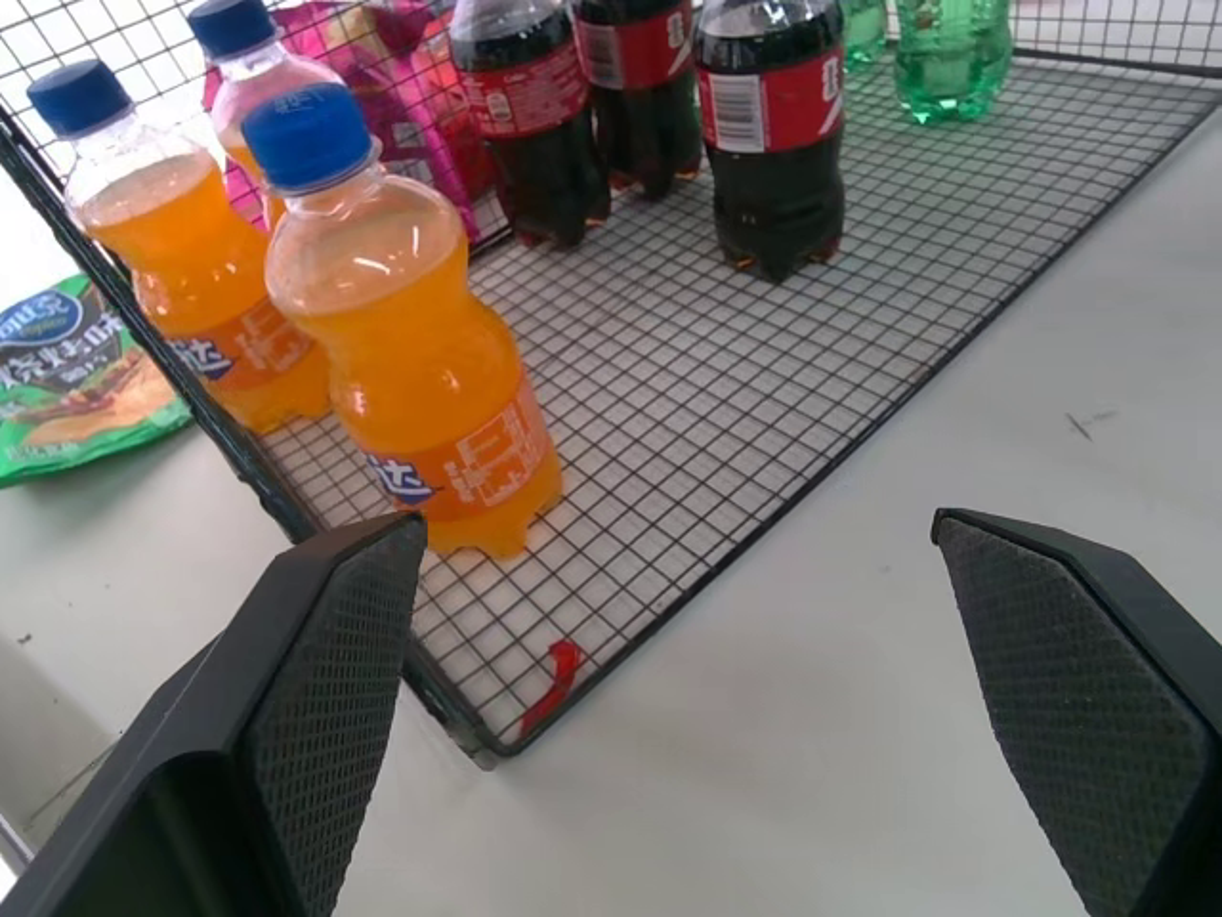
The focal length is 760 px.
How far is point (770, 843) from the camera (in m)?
0.19
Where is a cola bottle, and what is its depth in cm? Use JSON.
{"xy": [770, 56], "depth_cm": 28.0}
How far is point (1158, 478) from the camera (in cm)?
23.4
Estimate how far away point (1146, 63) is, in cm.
40.7
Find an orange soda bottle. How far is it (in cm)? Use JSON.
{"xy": [367, 258], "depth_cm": 19.7}
